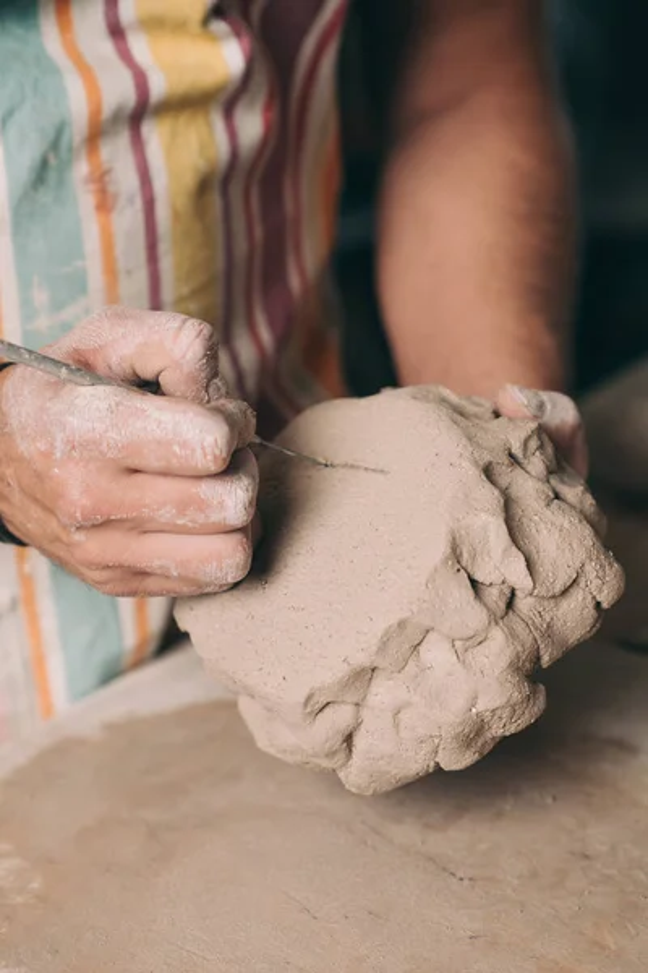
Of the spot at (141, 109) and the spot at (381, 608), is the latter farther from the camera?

No.

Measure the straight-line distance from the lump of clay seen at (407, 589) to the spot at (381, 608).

A straight line from the lump of clay seen at (407, 589) to the spot at (381, 608) would be 1.1 cm long.

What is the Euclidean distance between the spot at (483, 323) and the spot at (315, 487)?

The spot at (483, 323) and the spot at (315, 487) sit about 21.8 cm from each other.

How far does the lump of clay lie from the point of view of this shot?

From the viewpoint of this photo, the lump of clay is 64.7 cm away.

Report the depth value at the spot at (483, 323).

The depth at the spot at (483, 323) is 88.7 cm.

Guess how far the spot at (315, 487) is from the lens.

The estimated depth of the spot at (315, 487) from the camera is 69.8 cm.

